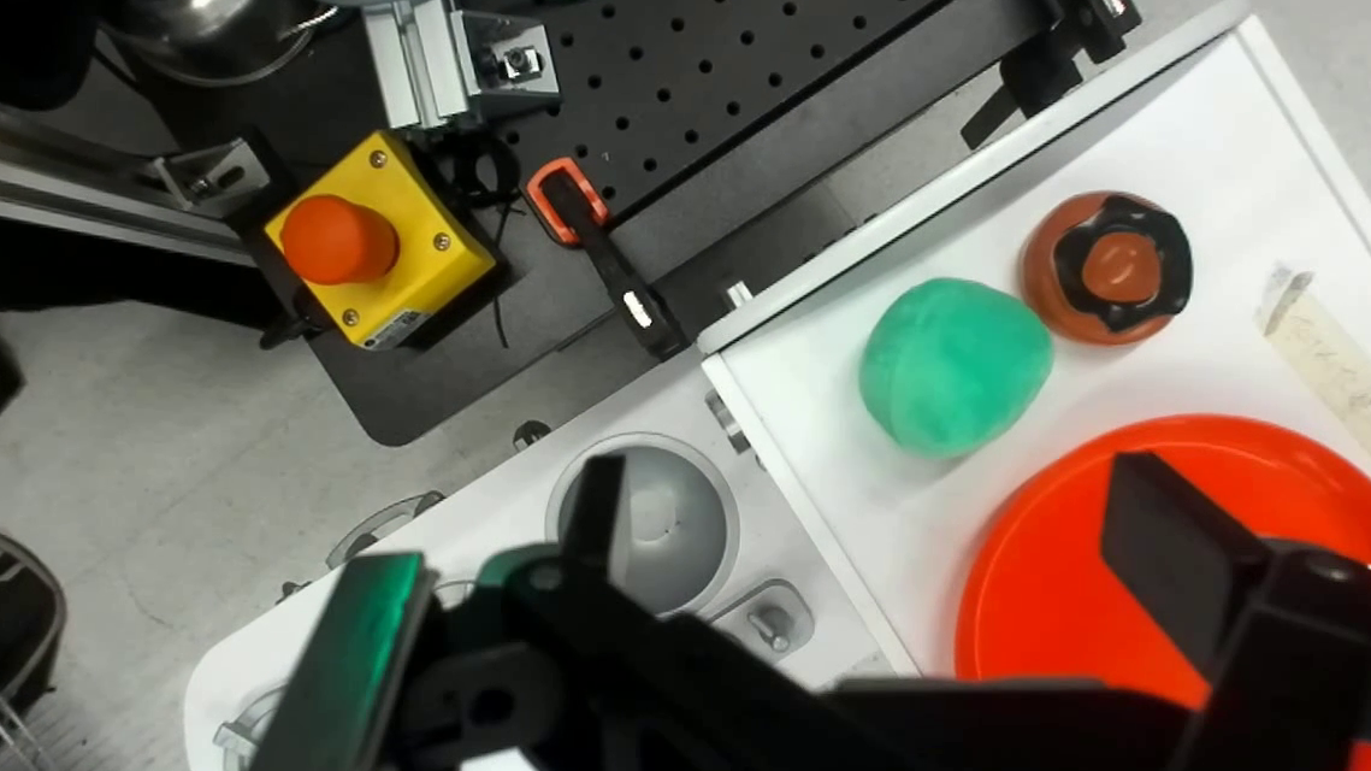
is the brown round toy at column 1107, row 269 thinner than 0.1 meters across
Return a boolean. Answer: True
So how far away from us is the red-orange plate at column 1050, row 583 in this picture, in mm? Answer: I'd estimate 354 millimeters.
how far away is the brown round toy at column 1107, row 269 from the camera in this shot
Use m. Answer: It's 0.329 meters away.
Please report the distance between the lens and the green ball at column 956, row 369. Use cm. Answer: Around 29.8 centimeters.
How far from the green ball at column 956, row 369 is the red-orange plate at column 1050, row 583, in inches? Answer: roughly 4.5 inches
